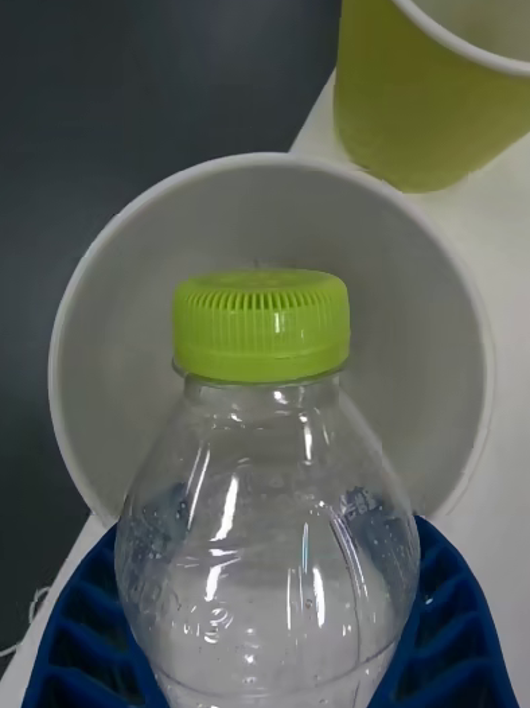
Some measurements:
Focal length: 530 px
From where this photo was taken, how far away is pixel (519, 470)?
About 47.4 cm from the camera.
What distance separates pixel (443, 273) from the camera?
It's about 26.2 cm away.
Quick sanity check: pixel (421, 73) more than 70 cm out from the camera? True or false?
False.
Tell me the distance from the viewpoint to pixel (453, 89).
Its depth is about 29.0 cm.
